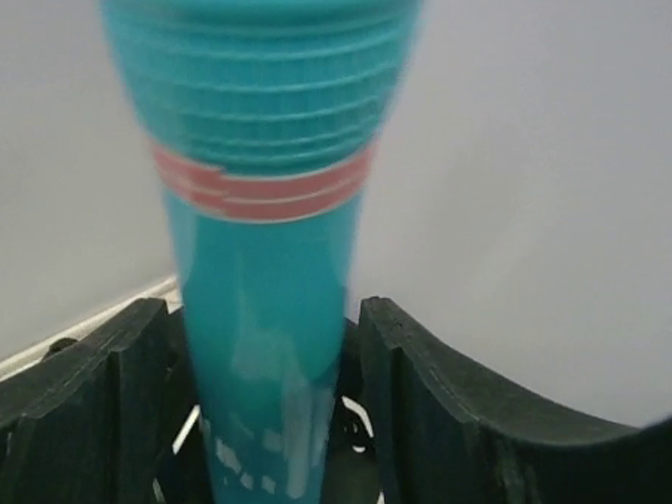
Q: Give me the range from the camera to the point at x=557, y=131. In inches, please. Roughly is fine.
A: 12 in, roughly.
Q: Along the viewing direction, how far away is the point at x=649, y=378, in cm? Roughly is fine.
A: Around 32 cm.
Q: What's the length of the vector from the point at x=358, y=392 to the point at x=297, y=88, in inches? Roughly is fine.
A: Roughly 4 in.
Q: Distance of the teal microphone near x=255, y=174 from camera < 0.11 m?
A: Yes.
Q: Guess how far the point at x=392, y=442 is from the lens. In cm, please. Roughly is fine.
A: 12 cm from the camera.
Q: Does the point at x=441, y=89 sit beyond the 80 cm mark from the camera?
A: No.
